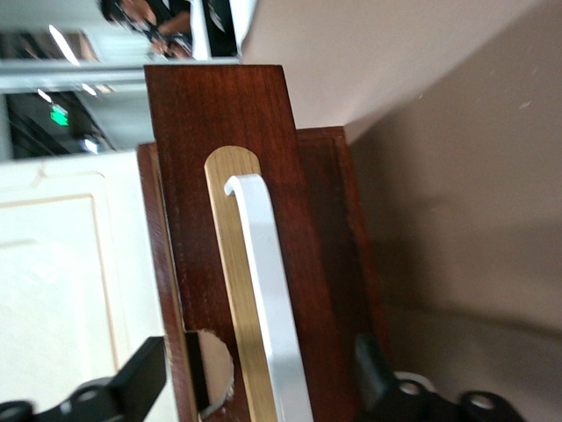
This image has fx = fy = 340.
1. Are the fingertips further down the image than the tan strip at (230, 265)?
Yes.
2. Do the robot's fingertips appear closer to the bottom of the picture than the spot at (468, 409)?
No.
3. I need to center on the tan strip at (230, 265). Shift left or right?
From what I can see, left.
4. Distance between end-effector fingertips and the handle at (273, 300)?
Around 33mm to the handle at (273, 300).
